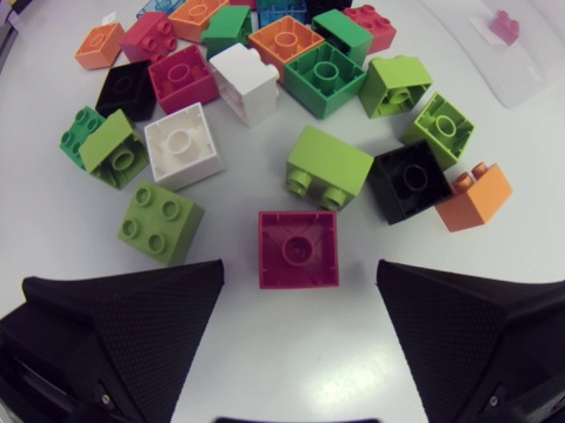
Query: What's the length of the vector from the magenta brick at (296, 248) to the light green brick at (161, 220)?
Result: 6.1 centimetres
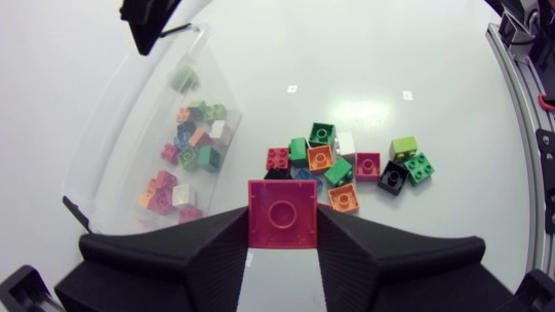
Query: What's the length of the vector from the spot at pixel (244, 67) to the red brick at (282, 200)?
Result: 41.2 centimetres
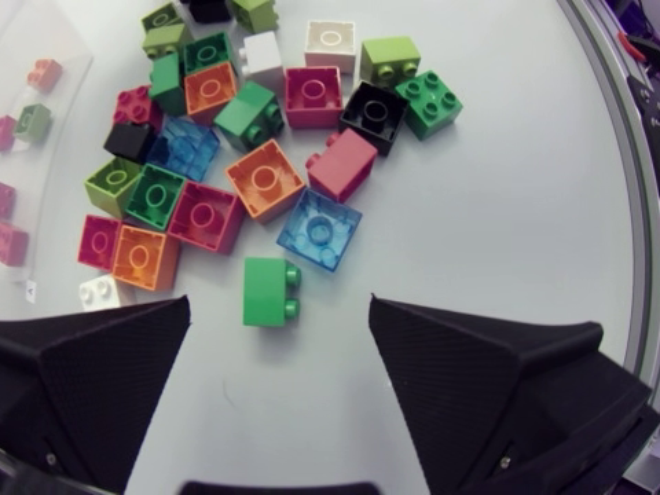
Query: What's the length of the vector from the spot at pixel (259, 70) to the green brick at (268, 292)?
Result: 12.0 centimetres
